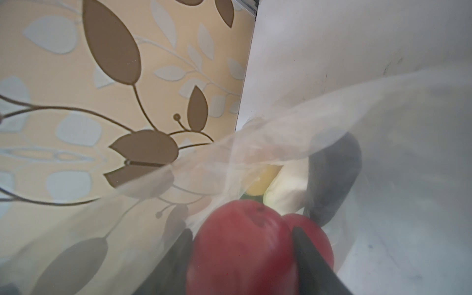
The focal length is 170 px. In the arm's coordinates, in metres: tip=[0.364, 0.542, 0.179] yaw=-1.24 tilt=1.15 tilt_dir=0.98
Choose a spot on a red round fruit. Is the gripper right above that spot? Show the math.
Red round fruit: pixel (243, 258)
Spot straight below the gripper: (358, 222)
Gap right in the picture ≈ 0.021 m (measured parallel to the ground, though from here the point appears left of the landing spot)
Gap up in the picture ≈ -0.003 m
Picture right, in the arm's axes = (cos(yaw), sin(yaw)) = (cos(-1.24), sin(-1.24)) = (0.325, -0.946)
Picture up, in the arm's axes = (-sin(yaw), cos(yaw)) = (0.946, 0.325)
Move = gap right × picture right + gap up × picture up = 0.021 × (0.325, -0.946) + (-0.003) × (0.946, 0.325) = (0.004, -0.021) m
Target = tip + move = (0.364, 0.542) + (0.004, -0.021) = (0.368, 0.521) m
Distance to move = √(0.004² + (-0.021)²) = 0.021 m
Lined up (within 0.02 m)? 0.021 ≥ 0.02, so no
